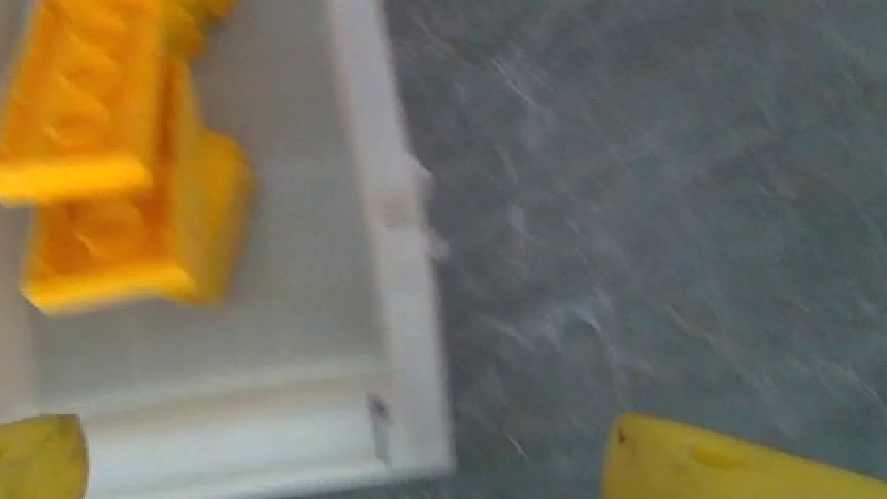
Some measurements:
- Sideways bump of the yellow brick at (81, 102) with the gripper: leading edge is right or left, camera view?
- Left
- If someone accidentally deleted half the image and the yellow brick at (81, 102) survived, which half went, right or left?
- Right
